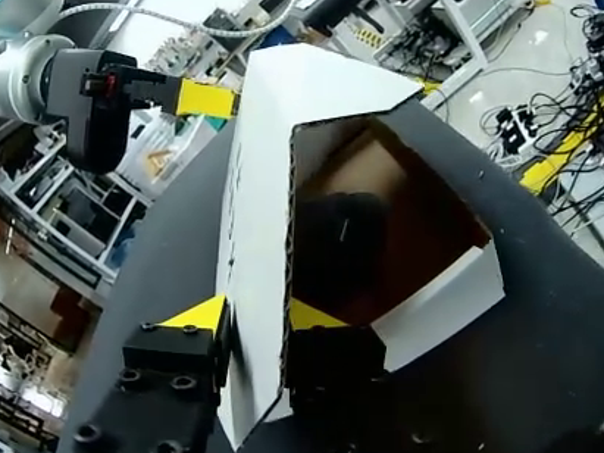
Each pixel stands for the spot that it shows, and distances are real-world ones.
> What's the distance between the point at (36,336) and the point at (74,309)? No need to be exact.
Roughly 1.1 m.
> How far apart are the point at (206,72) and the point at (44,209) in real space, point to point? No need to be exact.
About 3.2 m.
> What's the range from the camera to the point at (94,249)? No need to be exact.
Roughly 2.7 m.
